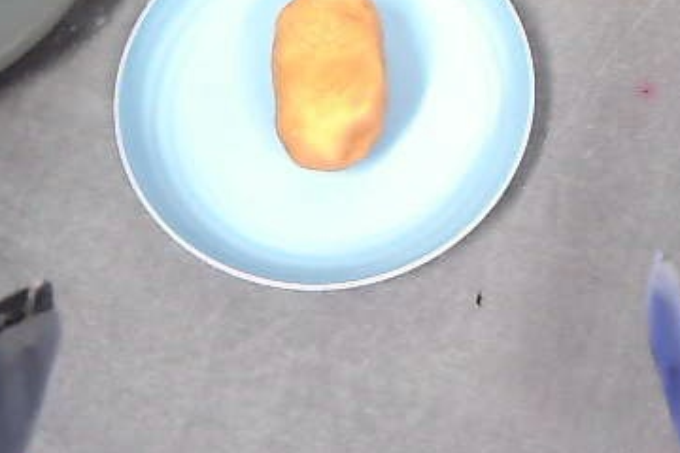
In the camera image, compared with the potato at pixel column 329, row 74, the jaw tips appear lower.
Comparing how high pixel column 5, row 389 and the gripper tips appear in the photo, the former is lower.
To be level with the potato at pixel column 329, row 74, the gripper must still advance 238 mm.
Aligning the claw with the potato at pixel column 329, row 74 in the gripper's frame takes 13 mm to the left and 34 mm down.
